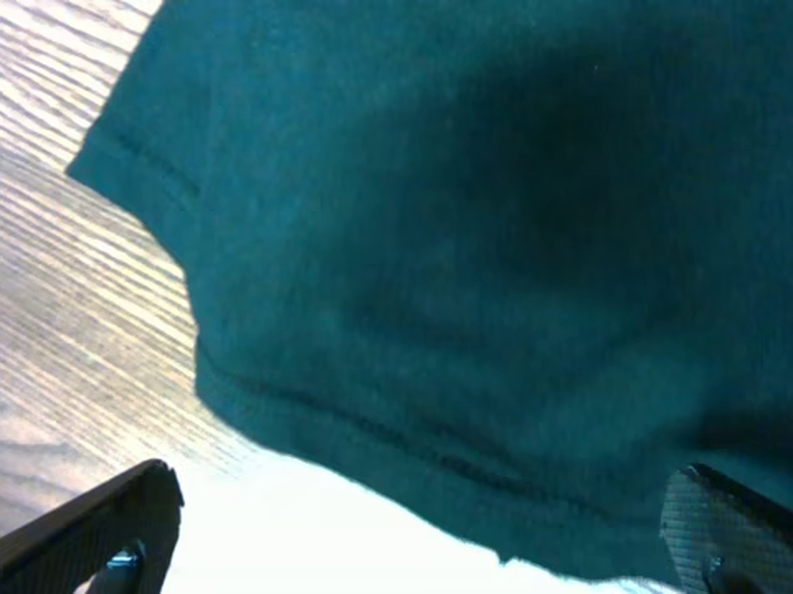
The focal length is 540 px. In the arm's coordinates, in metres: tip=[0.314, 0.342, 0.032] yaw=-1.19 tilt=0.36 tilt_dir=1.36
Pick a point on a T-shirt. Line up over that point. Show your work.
T-shirt: pixel (552, 225)
Where the gripper would land: (463, 413)
Gap right in the image ~ 0.018 m
Gap up in the image ~ 0.045 m
Image right, in the arm's axes = (cos(yaw), sin(yaw)) = (cos(-1.19), sin(-1.19)) = (0.372, -0.928)
Image up, in the arm's axes = (-sin(yaw), cos(yaw)) = (0.928, 0.372)
Move = gap right * image right + gap up * image up = 0.018 * (0.372, -0.928) + 0.045 * (0.928, 0.372) = (0.048, 0.000) m
New position = tip + move = (0.314, 0.342) + (0.048, 0.000) = (0.362, 0.342) m
Distance to move = sqrt(0.048**2 + 0.000**2) = 0.048 m
Lined up already (within 0.02 m)? 0.048 >= 0.02, so no
